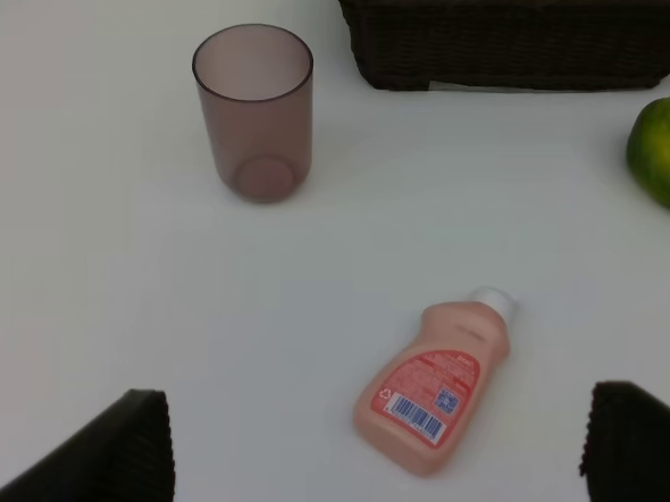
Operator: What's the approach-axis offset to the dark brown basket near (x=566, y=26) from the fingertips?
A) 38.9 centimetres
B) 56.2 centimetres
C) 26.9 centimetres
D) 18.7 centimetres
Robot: A
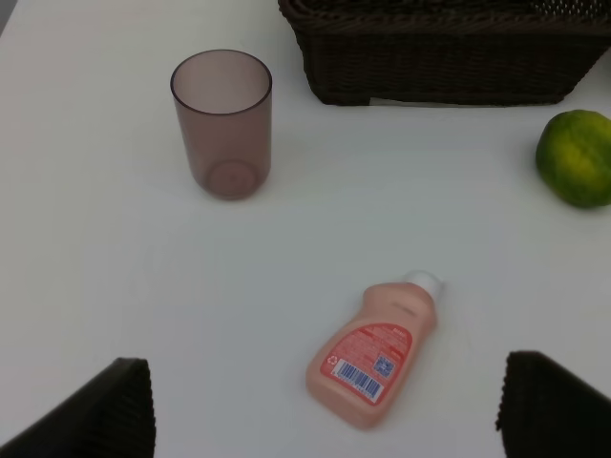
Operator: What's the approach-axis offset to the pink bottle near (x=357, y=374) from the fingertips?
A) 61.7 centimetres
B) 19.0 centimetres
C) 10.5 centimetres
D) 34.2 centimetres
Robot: B
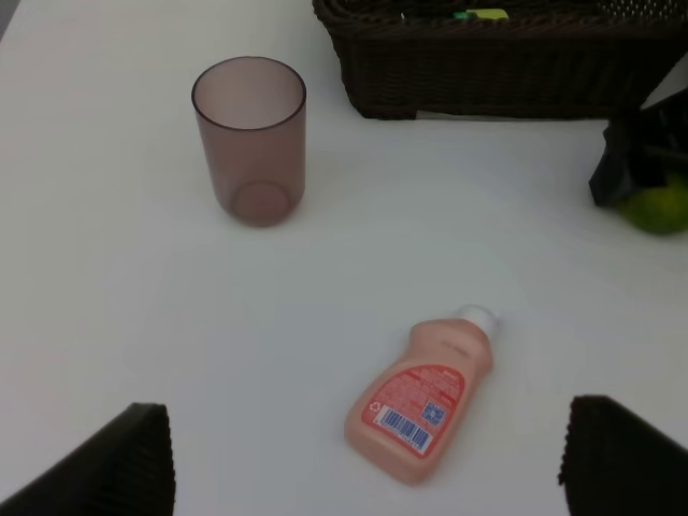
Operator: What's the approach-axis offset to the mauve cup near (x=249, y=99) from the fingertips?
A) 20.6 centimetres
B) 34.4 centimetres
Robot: B
